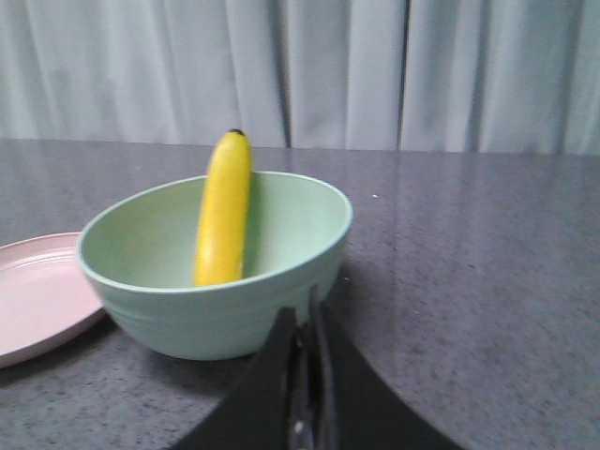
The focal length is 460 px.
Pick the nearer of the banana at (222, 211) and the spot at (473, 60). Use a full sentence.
Between the spot at (473, 60) and the banana at (222, 211), the nearer to the camera turns out to be the banana at (222, 211).

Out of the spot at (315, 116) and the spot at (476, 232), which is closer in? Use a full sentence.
Between the spot at (315, 116) and the spot at (476, 232), the lens is nearest to the spot at (476, 232).

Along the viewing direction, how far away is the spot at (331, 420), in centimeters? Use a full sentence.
The camera is separated from the spot at (331, 420) by 6.8 cm.

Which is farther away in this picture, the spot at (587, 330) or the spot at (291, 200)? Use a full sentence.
Comparing how far the spot at (587, 330) and the spot at (291, 200) are from the camera, the farther is the spot at (291, 200).

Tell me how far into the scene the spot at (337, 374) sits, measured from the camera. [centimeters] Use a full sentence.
The spot at (337, 374) appears at a camera distance of 8.1 cm.

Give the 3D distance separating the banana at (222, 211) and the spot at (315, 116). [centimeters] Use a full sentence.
The actual distance between the banana at (222, 211) and the spot at (315, 116) is close to 46.1 cm.

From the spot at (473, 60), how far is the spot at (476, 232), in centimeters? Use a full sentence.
The 3D distance between the spot at (473, 60) and the spot at (476, 232) comes to 32.2 cm.

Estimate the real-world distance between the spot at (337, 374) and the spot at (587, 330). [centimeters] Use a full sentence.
A string stretched from the spot at (337, 374) to the spot at (587, 330) would measure 34.6 cm.

